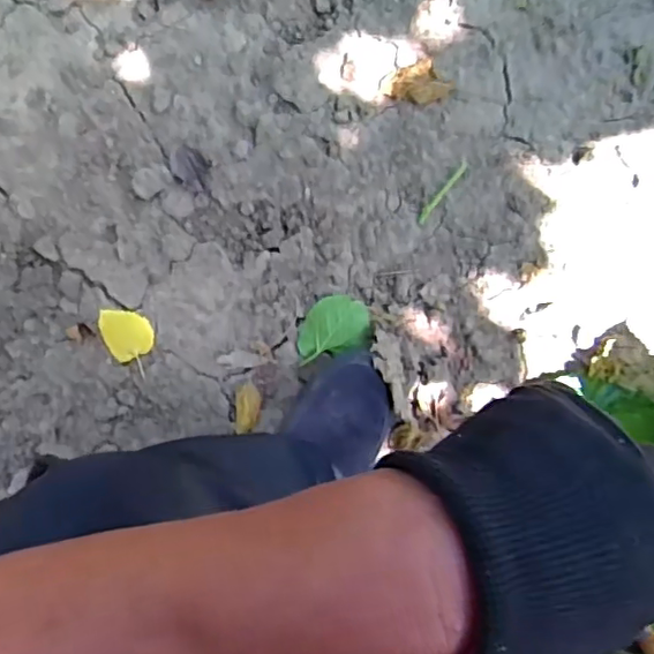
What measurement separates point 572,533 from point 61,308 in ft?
2.203

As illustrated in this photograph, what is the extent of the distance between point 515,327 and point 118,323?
0.428m

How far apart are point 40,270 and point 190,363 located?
0.206 m

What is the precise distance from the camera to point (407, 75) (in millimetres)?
728

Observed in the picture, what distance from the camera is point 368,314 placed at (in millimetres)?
702

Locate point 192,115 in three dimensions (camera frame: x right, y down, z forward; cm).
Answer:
(-15.4, -24.1, 76.9)

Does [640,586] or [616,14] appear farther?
[616,14]

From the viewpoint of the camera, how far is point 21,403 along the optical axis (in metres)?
0.744

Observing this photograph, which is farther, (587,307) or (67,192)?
(67,192)

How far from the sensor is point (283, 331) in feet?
2.367

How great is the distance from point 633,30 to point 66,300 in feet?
2.321

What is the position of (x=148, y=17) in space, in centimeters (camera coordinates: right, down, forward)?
(-20.7, -35.8, 78.2)

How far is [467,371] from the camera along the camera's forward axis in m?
0.712

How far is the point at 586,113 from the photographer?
732 millimetres

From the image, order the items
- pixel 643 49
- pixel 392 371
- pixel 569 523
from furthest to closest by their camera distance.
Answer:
pixel 643 49 → pixel 392 371 → pixel 569 523

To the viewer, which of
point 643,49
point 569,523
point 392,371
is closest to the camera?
point 569,523

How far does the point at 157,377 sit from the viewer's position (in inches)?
28.84

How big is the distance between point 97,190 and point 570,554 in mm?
696

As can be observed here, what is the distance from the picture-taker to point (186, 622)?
0.191 m

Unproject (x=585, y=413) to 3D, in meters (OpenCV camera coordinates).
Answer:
(0.090, 0.030, 0.234)

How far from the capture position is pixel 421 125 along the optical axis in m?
0.717

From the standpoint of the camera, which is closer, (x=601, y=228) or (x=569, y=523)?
(x=569, y=523)

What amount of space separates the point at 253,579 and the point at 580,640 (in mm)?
103
